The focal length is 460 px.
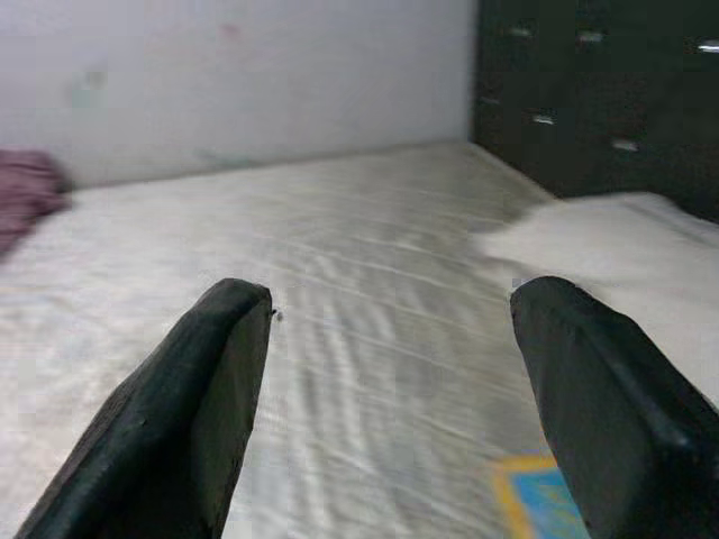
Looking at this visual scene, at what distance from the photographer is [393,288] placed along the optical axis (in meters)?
0.81

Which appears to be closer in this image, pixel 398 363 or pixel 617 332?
pixel 617 332

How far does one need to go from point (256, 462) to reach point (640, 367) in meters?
0.53

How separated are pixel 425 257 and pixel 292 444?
46.0cm

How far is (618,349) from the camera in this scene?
0.07m

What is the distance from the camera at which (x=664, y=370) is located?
6.6cm

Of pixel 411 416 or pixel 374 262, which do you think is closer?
pixel 411 416

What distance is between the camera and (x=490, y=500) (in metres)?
0.47

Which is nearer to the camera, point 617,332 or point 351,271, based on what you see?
point 617,332

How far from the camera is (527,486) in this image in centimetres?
48.0

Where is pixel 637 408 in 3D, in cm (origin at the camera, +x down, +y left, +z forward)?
(2.0, -3.8, 6.3)

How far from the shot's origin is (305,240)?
975 millimetres

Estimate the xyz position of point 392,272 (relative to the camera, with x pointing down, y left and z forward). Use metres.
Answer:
(0.013, -0.059, 0.850)

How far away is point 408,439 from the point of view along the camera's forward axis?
0.54 metres

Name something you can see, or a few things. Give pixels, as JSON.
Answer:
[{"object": "book", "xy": [547, 494]}]

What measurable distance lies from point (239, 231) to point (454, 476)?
722 mm

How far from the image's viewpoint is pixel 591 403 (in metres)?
0.07

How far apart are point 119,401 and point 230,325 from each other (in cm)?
2.0
